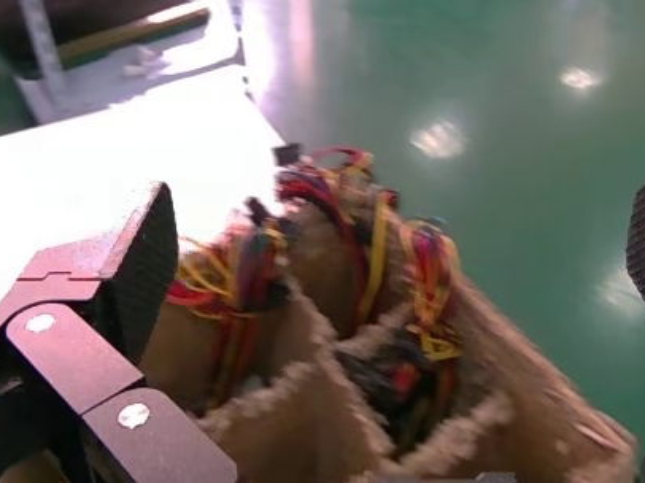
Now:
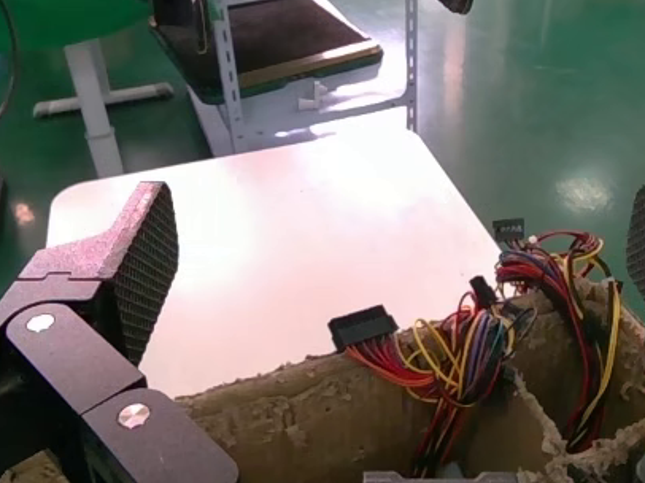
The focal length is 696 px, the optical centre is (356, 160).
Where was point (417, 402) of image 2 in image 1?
[202, 325]
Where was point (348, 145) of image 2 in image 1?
[168, 104]
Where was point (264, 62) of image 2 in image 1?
[84, 31]
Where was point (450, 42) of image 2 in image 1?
[293, 2]
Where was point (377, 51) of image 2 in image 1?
[204, 12]
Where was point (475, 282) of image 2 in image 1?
[250, 202]
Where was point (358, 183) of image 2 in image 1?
[178, 140]
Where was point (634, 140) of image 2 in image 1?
[466, 82]
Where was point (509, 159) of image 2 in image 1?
[350, 111]
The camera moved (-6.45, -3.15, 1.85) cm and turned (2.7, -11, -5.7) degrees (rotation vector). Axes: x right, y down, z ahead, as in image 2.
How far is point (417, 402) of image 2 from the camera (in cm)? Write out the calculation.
In image 1: (202, 325)
Lens distortion: small
Corrected for the turn = (202, 325) rotated by (-2.7, 11, 5.7) degrees = (320, 346)
Parallax in x = 320 - 417 = -97 px
Pixels from centre = 320 - 356 = -36 px
Depth = (focal length * move right - pixels from centre * move ahead) / parallax = (696 * (-6.45) - (-36) * 1.85) / (-97) = (-4489.2 - (-66.6)) / (-97) = -4422.6 / (-97) = 45.6 cm
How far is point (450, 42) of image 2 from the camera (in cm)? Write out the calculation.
In image 1: (293, 2)
Lens distortion: small
Corrected for the turn = (293, 2) rotated by (-2.7, 11, 5.7) degrees = (441, 37)
Parallax in x = 441 - 450 = -9 px, too small to triangulate
Estimated depth ≈ 301.9 cm
